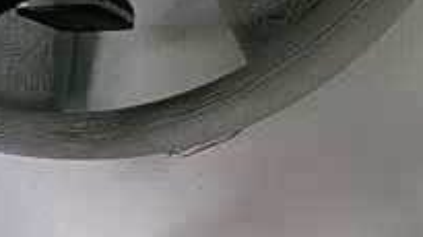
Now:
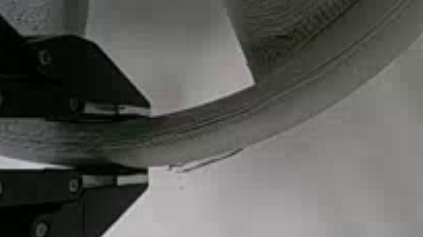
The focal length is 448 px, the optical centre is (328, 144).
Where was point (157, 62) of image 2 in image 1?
[155, 27]
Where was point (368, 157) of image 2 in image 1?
out of view
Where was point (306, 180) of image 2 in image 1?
[362, 164]
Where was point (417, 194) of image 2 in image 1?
out of view
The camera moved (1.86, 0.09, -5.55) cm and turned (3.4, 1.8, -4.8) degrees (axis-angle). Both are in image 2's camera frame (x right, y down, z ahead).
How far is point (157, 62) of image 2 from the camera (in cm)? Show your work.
In image 1: (155, 27)
Lens distortion: small
With the camera's turn undone = (155, 27) rotated by (-3.4, -1.8, 4.8) degrees = (151, 39)
Disparity in y = 39 - 62 = -23 px
Pixels from centre = 39 - 144 = -105 px
Depth = (focal length * move down - pixels from centre * move ahead) / disparity = (448 * 0.09 - (-105) * (-5.55)) / (-23) = (40.32 - 582.75) / (-23) = -542.43 / (-23) = 23.6 cm
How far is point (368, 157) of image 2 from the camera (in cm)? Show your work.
In image 1: out of view, so can't triangulate
Depth by eye: about 23.4 cm
